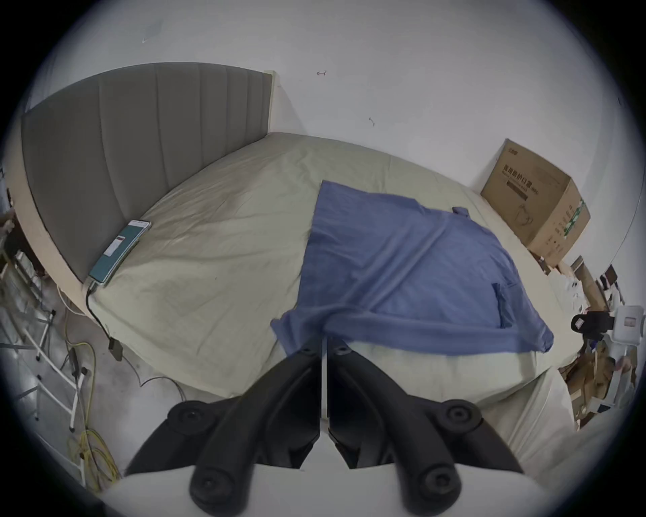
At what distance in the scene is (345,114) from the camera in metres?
0.874

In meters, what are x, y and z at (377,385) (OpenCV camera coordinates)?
(0.021, 0.048, 0.061)

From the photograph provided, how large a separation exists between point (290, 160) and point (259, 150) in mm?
169

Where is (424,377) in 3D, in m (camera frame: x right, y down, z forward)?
(0.134, 0.157, 0.200)

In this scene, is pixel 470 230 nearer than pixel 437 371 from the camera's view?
No

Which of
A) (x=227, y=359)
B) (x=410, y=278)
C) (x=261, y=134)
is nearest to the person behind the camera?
(x=227, y=359)

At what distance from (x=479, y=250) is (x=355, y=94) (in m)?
0.983

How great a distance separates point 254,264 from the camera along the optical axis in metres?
0.270

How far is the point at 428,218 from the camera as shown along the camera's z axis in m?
0.475

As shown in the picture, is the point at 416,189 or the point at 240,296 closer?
the point at 240,296

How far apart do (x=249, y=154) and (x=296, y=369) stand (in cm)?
74.0

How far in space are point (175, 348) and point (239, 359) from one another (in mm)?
81

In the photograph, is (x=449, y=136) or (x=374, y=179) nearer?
(x=374, y=179)

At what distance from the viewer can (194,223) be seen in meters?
0.307

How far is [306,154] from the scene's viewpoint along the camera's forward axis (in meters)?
0.671

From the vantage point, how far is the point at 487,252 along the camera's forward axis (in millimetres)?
425

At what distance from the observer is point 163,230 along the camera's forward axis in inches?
11.02

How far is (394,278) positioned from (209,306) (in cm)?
27.5

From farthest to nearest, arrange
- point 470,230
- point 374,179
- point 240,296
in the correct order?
point 374,179
point 470,230
point 240,296

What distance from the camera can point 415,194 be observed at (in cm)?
59.2

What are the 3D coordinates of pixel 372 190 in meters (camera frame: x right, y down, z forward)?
(0.144, -0.202, 0.527)

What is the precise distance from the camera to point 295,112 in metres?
0.887

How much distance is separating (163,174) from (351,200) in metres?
0.486
